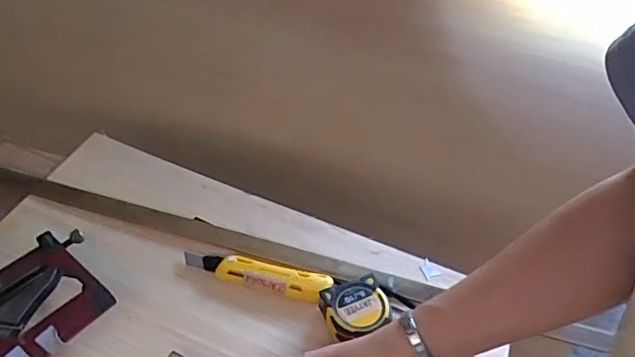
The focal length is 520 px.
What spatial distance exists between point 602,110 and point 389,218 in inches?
20.39

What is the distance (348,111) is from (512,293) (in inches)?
38.58

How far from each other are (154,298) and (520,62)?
88.9 cm

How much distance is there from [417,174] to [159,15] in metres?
0.704

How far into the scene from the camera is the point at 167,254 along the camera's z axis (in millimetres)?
599

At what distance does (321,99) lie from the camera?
129.3cm

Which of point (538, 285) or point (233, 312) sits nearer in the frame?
point (538, 285)

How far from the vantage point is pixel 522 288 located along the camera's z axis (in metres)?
0.386

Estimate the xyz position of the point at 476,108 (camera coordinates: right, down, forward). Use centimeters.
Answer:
(35.6, -15.6, 115.5)

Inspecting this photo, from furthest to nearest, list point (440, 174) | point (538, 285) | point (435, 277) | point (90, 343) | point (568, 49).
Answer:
1. point (440, 174)
2. point (568, 49)
3. point (435, 277)
4. point (90, 343)
5. point (538, 285)

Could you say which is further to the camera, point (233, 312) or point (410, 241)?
point (410, 241)

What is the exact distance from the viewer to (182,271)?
0.587 m

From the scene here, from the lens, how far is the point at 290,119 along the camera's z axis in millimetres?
1308

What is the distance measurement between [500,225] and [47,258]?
97.4cm

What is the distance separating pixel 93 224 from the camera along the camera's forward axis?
0.618 m

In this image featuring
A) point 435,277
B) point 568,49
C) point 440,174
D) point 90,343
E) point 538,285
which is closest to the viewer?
point 538,285

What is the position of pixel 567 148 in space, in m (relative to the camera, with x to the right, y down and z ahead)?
(0.552, -0.066, 1.141)

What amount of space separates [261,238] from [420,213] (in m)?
0.692

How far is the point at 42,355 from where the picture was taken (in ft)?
1.581

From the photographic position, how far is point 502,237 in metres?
1.211

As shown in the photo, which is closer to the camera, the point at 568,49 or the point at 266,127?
the point at 568,49

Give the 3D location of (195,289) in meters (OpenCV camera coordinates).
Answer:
(-0.136, 0.124, 0.574)

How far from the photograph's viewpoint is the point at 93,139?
695 mm
